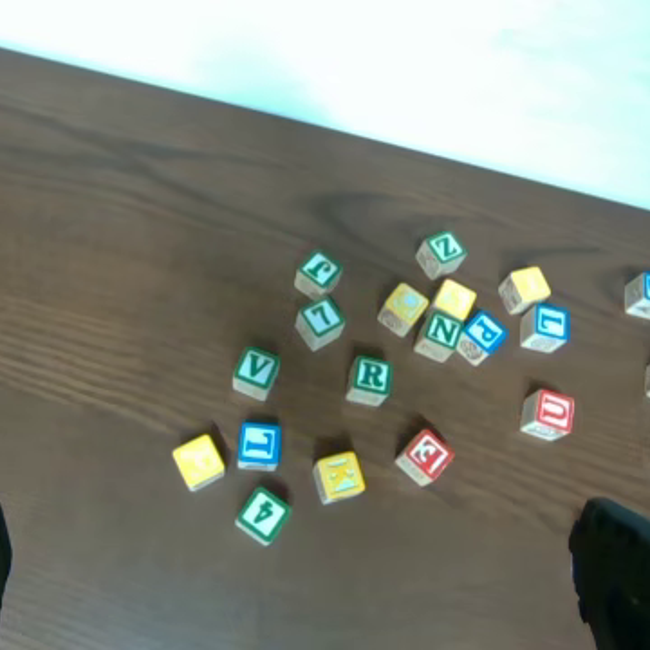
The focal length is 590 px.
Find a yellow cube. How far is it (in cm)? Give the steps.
Location: (195, 457)
Endpoints: (190, 443), (209, 482)
Span in the image = sqrt((209 - 190)**2 + (482 - 443)**2) = 43 px
Actual span ~ 3.2 cm
Depth = focal length * actual span / span in the image = 590 * 3.2 / 43 = 43.9 cm
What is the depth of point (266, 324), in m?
0.52
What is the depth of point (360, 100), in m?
0.58
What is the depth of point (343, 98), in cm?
58.5
